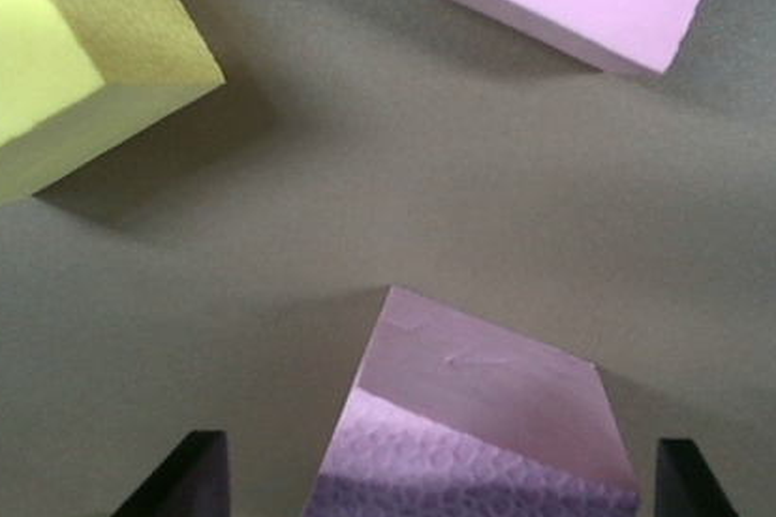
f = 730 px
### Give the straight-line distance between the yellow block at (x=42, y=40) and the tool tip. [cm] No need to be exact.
~12cm

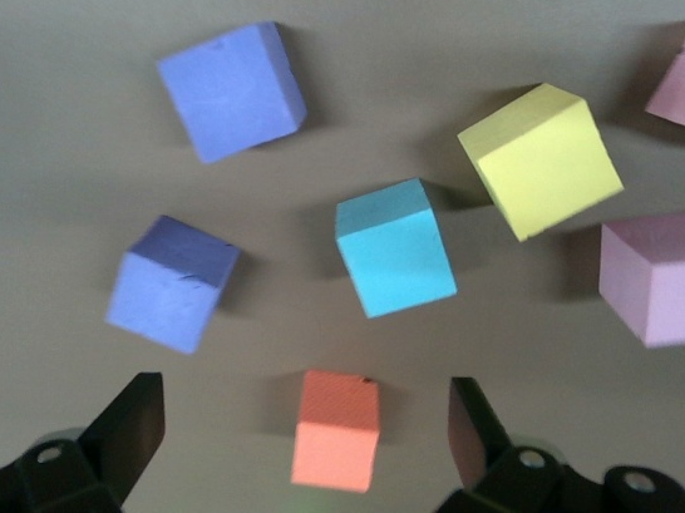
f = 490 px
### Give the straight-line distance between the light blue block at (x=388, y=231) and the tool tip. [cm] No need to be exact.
~14cm

